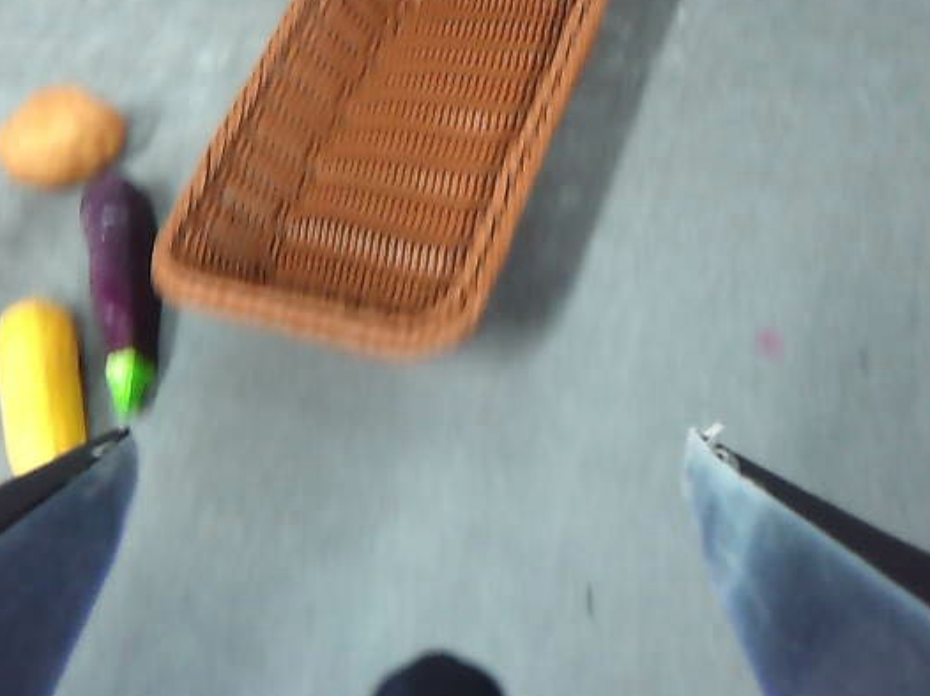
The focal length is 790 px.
Input: By how much, and which way, is the brown wicker basket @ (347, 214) off to the side of the gripper in cm?
Output: 4.6 left
Input: By how much, and which way, is the yellow corn cob off to the side of the gripper in cm?
Output: 22.6 left
Input: By how much, and which way, is the purple eggplant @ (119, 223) off to the side of the gripper in cm?
Output: 18.7 left
Input: find the forward offset of the brown wicker basket from the fingertips along the gripper's axis
I need it in cm. Leave out the unit.
Output: 32.8
Input: Report the distance the purple eggplant lies ahead of the fingertips along the gripper's heading. I need it in cm. Leave out the unit.
Output: 35.3
